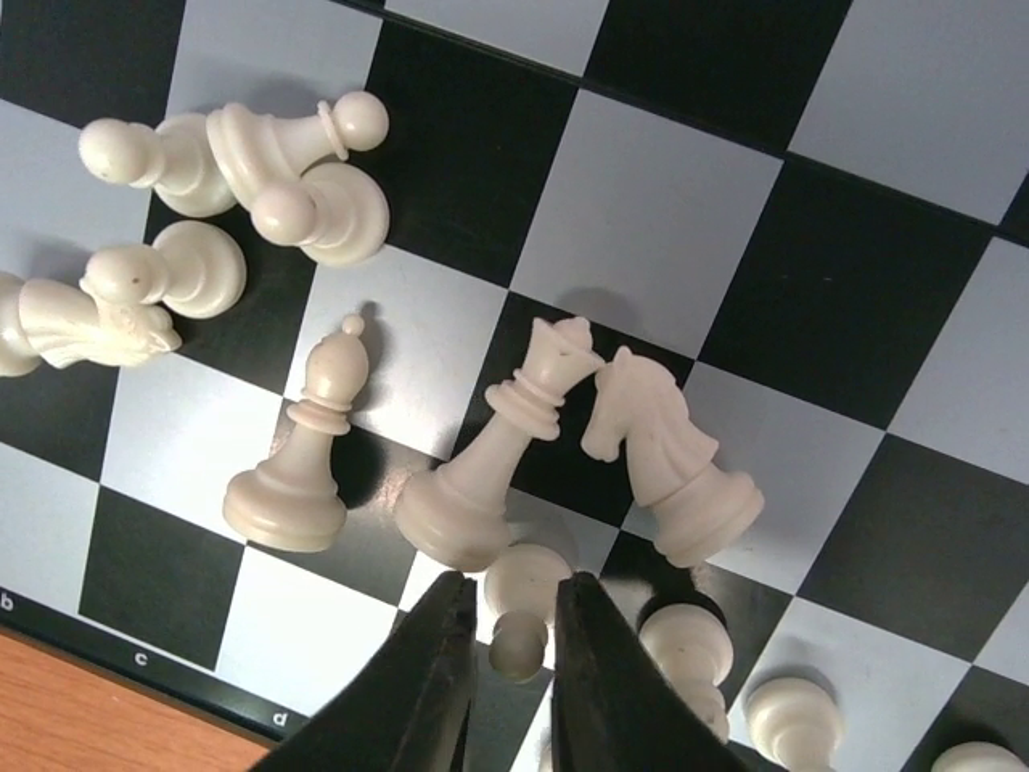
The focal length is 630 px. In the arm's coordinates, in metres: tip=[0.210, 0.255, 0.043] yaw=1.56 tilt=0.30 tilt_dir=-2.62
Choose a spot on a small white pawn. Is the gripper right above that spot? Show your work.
Small white pawn: pixel (795, 722)
Spot straight below the gripper: (524, 593)
Gap right in the image ~ 0.044 m
Gap up in the image ~ -0.027 m
Image right, in the arm's axes = (cos(yaw), sin(yaw)) = (cos(1.56), sin(1.56)) = (0.011, 1.000)
Image up, in the arm's axes = (-sin(yaw), cos(yaw)) = (-1.000, 0.011)
Move = gap right * image right + gap up * image up = 0.044 * (0.011, 1.000) + (-0.027) * (-1.000, 0.011) = (0.027, 0.044) m
Target = tip + move = (0.210, 0.255) + (0.027, 0.044) = (0.237, 0.299) m
Length of the move = sqrt(0.027**2 + 0.044**2) = 0.052 m
Lined up (within 0.02 m)? 0.052 >= 0.02, so no
